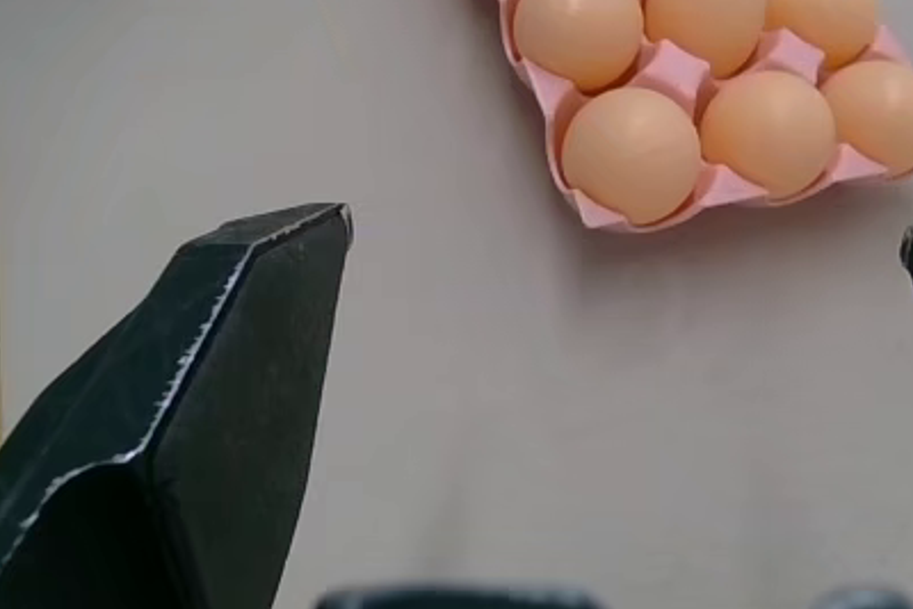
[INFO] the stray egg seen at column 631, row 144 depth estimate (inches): 9
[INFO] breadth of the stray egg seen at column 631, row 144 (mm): 37
